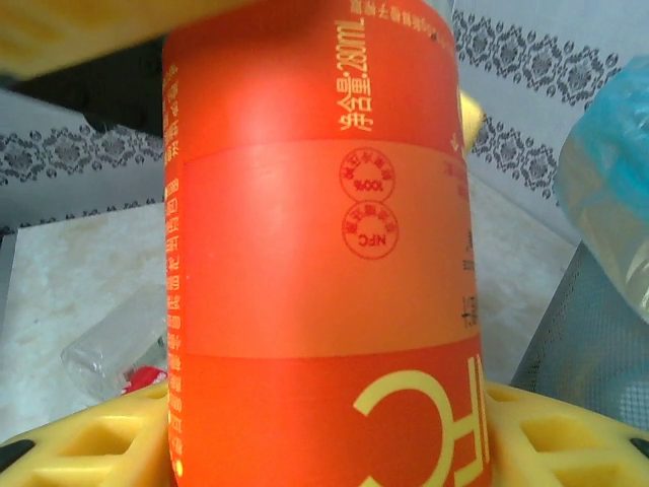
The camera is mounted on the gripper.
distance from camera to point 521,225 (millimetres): 600
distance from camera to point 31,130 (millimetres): 522
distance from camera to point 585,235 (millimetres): 173
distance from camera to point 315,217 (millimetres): 52
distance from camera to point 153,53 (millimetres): 110
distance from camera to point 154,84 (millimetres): 114
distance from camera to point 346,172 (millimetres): 53
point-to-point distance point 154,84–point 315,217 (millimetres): 90
